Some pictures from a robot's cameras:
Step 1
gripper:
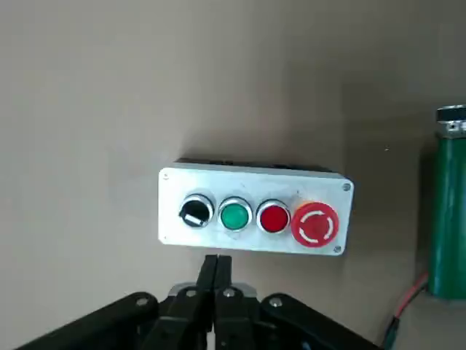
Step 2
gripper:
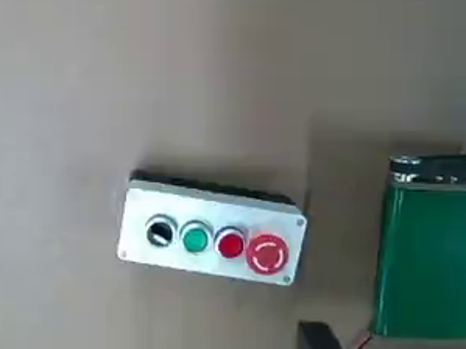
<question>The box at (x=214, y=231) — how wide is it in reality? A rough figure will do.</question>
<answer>About 8 cm</answer>
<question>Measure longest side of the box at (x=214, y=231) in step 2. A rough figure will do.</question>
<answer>About 17 cm</answer>
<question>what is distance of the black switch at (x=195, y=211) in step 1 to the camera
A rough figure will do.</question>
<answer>About 24 cm</answer>
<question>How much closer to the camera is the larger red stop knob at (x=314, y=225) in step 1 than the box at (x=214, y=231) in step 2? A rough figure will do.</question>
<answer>33 cm</answer>
